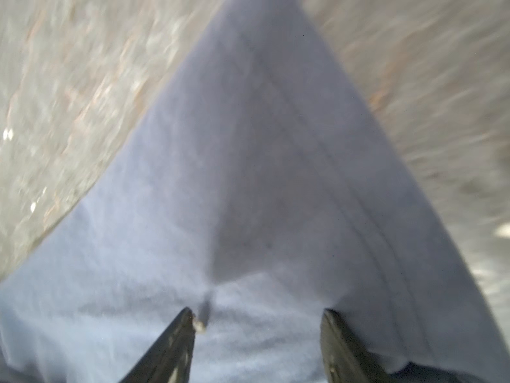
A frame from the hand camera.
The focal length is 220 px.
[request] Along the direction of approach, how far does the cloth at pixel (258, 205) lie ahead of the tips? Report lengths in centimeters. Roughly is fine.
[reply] 2 cm
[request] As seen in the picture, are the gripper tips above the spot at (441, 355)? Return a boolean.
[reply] true
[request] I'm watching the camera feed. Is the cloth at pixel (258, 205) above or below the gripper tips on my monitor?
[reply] above
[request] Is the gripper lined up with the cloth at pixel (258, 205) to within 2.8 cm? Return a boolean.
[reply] false
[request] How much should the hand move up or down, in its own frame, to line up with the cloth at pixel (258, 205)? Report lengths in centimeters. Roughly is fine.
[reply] up: 4 cm
